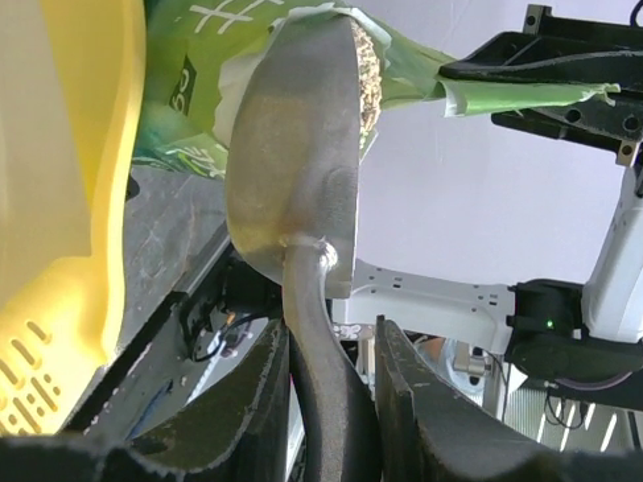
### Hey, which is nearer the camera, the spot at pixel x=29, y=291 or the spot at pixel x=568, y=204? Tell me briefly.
the spot at pixel x=29, y=291

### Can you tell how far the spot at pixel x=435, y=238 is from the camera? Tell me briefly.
The depth is 93.9 cm.

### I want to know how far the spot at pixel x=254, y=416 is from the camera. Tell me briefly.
The spot at pixel x=254, y=416 sits about 8.3 cm away.

